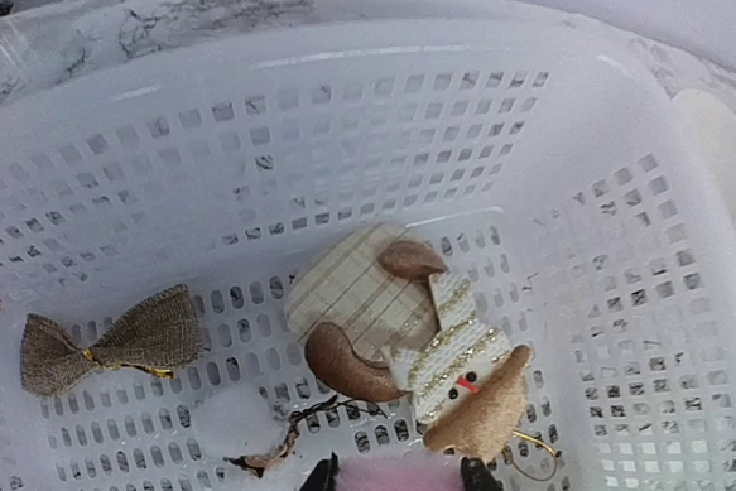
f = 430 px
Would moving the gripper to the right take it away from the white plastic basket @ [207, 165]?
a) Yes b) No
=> a)
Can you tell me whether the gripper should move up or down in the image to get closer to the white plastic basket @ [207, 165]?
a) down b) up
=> b)
